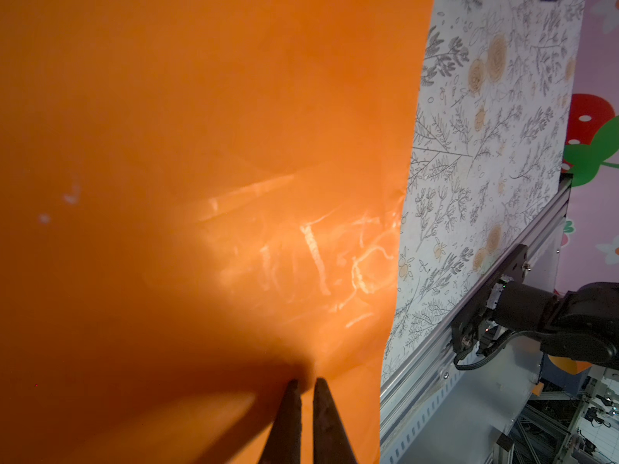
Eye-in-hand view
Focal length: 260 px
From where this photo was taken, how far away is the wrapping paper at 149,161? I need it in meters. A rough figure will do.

That's 0.05 meters.

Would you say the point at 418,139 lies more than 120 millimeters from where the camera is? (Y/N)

Y.

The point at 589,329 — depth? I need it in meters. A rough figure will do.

About 0.28 meters.

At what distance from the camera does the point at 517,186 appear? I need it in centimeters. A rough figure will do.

That's 35 centimeters.

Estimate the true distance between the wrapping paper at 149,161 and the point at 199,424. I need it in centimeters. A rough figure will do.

That's roughly 7 centimeters.

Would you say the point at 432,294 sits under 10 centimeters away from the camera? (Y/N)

N.

